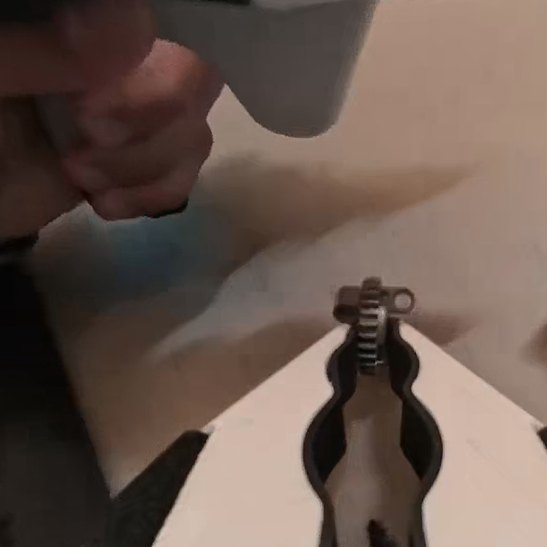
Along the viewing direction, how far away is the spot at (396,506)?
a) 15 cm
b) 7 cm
a
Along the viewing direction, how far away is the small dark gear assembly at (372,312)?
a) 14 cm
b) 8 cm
a
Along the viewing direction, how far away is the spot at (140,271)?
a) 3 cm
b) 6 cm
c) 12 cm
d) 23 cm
d
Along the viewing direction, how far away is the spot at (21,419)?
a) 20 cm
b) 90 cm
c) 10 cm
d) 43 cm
a
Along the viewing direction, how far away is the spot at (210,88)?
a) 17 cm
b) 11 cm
a
